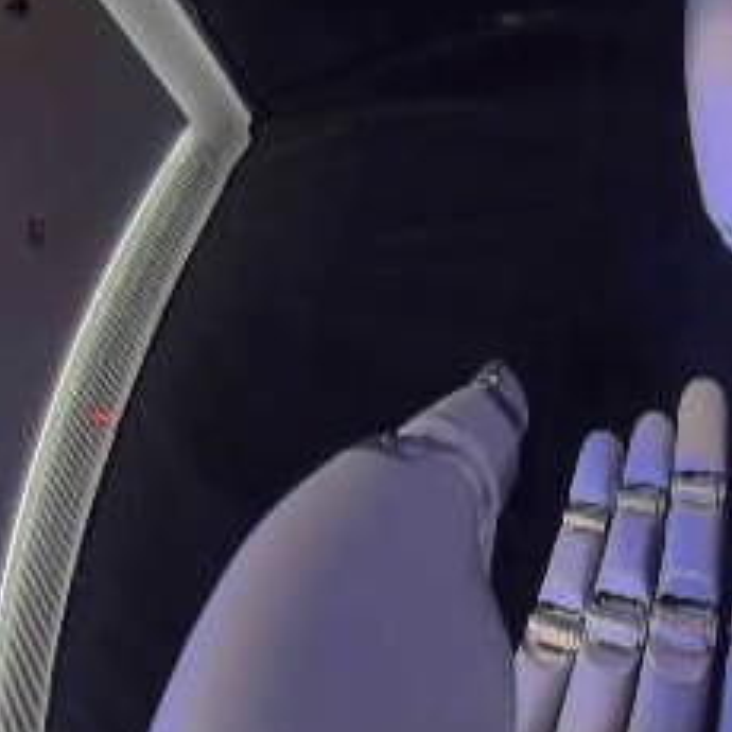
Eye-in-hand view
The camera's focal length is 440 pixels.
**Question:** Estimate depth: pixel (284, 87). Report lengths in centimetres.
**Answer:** 172.8 centimetres

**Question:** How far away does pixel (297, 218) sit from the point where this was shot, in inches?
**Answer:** 51.5 inches

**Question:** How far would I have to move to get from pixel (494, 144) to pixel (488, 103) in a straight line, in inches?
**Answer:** 6.5 inches

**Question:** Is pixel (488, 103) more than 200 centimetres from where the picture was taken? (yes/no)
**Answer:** no

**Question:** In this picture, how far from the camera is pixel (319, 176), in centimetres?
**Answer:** 135.0 centimetres

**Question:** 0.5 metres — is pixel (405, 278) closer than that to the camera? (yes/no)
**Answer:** no

